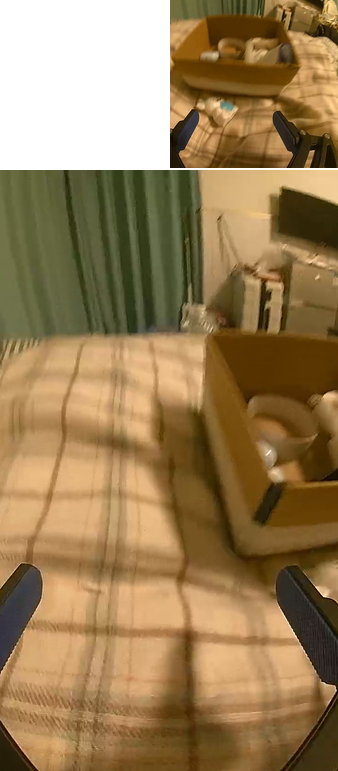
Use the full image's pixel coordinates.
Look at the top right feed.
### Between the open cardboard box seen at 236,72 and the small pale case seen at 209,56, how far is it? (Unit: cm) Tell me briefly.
Roughly 13.5 centimeters in a straight line.

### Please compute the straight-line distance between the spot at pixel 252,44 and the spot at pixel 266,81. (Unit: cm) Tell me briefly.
Straight line: 13.5 centimeters.

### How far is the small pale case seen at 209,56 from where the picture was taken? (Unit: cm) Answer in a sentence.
The small pale case seen at 209,56 sits about 23.2 centimeters away.

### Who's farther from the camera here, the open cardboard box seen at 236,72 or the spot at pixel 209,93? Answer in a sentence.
The spot at pixel 209,93 is more distant.

